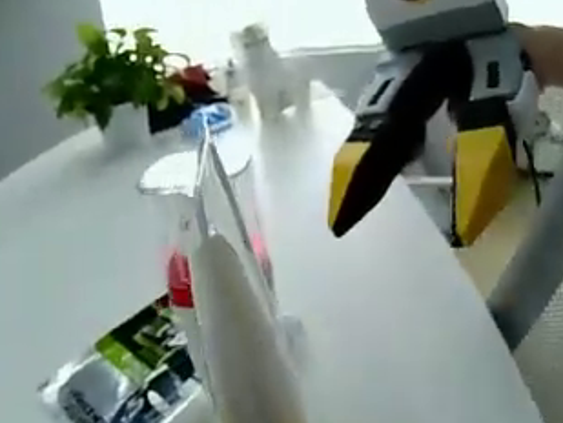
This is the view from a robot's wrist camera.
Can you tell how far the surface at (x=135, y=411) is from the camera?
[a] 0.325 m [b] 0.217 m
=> b
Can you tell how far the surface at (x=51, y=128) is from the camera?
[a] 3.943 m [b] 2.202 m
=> b
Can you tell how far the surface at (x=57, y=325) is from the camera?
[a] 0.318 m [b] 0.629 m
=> a
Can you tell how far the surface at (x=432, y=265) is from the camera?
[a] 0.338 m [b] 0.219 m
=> a
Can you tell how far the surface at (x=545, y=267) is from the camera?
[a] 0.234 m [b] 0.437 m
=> a
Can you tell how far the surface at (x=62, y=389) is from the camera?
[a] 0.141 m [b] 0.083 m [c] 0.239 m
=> c
